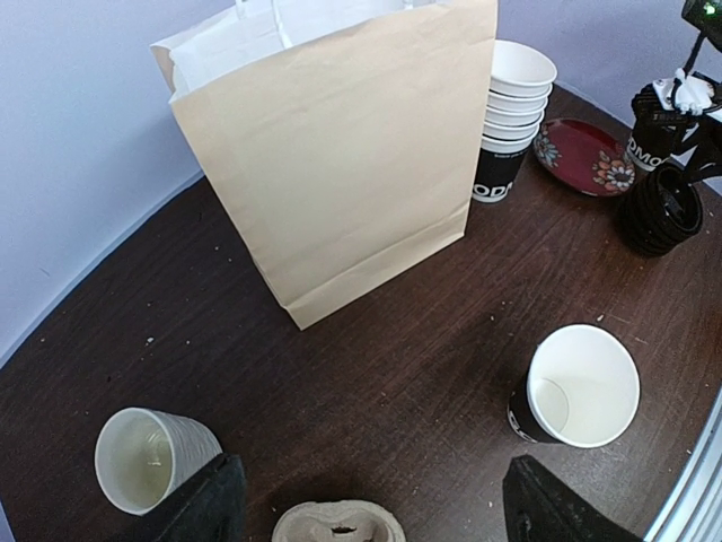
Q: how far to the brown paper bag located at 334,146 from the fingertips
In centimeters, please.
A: 18.9 centimetres.
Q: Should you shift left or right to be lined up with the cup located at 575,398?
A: Right.
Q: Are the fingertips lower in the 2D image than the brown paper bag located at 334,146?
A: Yes.
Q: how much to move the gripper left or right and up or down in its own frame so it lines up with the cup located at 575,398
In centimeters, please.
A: 18.6 centimetres right, 13.6 centimetres down.
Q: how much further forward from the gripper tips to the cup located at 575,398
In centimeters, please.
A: 17.3 centimetres.
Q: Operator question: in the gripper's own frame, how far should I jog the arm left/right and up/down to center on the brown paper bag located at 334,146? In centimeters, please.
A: 2.5 centimetres left, 7.1 centimetres up.
